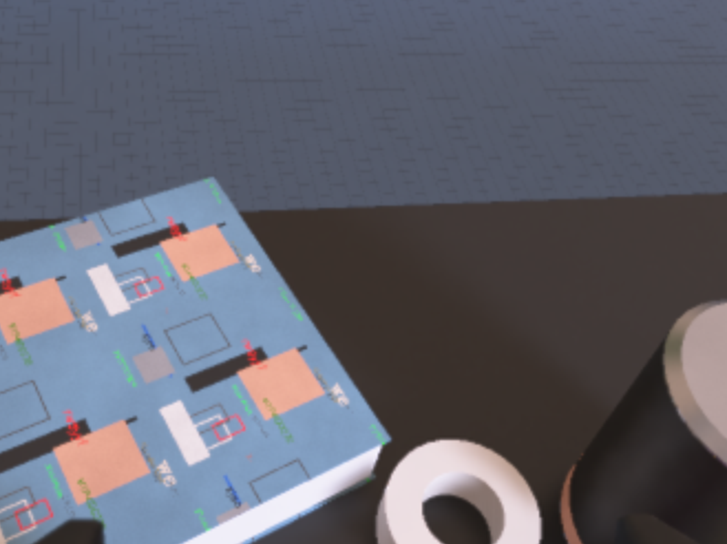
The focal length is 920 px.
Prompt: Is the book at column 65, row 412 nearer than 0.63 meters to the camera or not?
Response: yes

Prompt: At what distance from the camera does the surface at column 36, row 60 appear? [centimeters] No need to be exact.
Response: 176 centimeters, roughly.

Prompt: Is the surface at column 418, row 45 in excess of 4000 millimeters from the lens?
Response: no

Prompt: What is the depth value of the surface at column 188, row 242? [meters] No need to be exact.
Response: It's 0.39 meters away.

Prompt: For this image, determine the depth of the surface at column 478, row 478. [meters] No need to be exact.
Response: I'd estimate 0.36 meters.

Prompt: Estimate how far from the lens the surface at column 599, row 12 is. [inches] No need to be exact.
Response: 87 inches, roughly.

